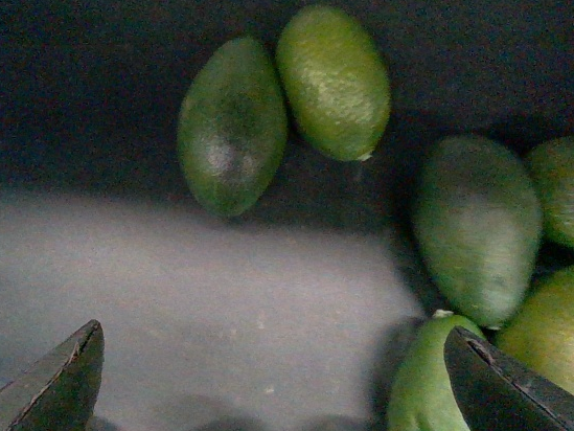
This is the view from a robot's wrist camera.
Q1. Needed: the hand-frame displacement taking the fingertips to the brighter green fruit.
A1. 1.5 in to the right, then 1.4 in up, then 5.7 in forward

Q2. What's the approach distance from the fingertips to the dark green oval avocado?
A2. about 5.1 in

Q3. How far left or right should I steer the arm to line up with the dark green oval avocado?
A3. 0.5 in to the left

Q4. wrist view, how much up or down to line the jaws with the dark green oval avocado?
A4. 0.7 in up

